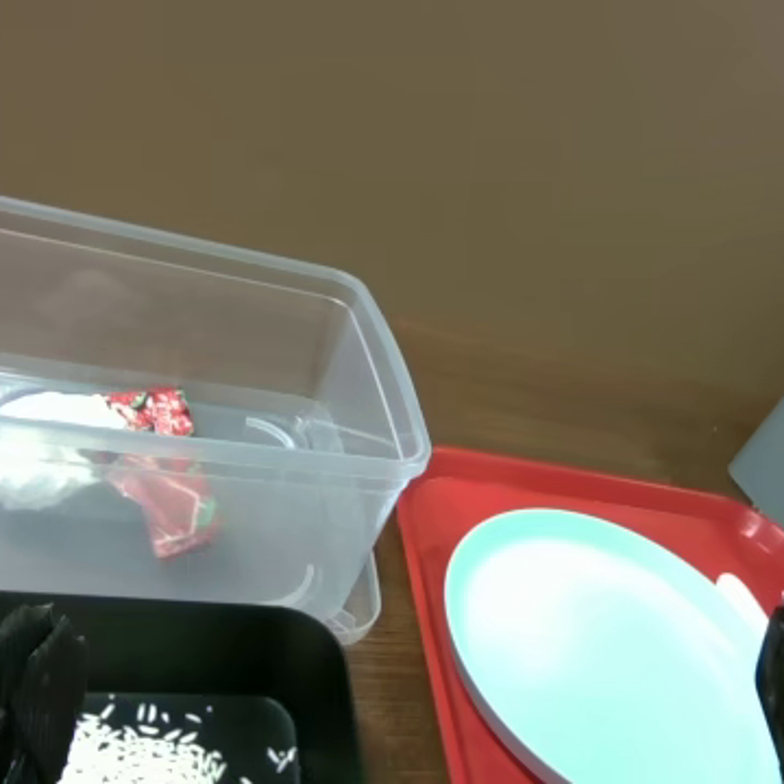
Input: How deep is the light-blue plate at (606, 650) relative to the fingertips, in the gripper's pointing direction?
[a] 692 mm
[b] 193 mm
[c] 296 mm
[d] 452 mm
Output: [b]
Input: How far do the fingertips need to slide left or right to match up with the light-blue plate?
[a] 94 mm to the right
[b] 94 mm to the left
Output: [a]
